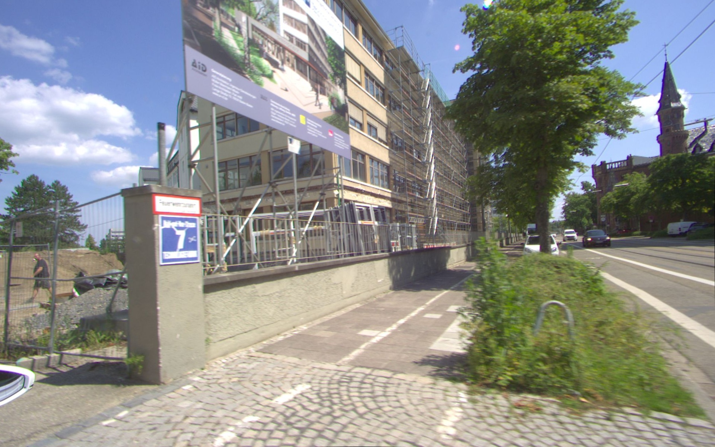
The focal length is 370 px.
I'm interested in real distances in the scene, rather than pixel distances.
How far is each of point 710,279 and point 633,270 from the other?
3.90m

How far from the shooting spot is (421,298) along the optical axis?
8705 mm

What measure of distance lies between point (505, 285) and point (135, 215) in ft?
12.9

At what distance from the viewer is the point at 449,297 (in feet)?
28.7

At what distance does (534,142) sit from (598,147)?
46.0 ft

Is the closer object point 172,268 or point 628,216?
point 172,268

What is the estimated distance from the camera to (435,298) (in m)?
8.61

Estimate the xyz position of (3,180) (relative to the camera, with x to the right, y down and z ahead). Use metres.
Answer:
(-21.36, -2.89, 22.03)

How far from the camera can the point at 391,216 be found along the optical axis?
36.7 meters

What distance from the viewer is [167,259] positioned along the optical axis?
3782 mm

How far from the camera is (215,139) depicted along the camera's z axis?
212 inches

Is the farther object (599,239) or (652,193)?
(652,193)

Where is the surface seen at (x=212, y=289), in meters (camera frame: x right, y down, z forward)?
(-1.76, 0.70, 4.43)

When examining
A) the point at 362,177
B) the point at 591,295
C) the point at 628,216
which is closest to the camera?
the point at 591,295

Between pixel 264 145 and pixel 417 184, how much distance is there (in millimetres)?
37891

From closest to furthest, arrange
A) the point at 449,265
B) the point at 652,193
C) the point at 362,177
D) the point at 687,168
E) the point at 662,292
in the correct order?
the point at 662,292 < the point at 449,265 < the point at 362,177 < the point at 687,168 < the point at 652,193

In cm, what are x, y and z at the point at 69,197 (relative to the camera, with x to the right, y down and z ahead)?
(-5686, -623, 7207)

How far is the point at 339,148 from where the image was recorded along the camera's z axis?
8.86 metres

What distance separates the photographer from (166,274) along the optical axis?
3.77 metres

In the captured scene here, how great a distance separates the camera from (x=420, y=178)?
46.1 metres

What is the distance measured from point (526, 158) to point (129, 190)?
1172 cm

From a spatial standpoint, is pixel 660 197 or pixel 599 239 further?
pixel 660 197

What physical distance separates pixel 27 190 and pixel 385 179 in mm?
74485
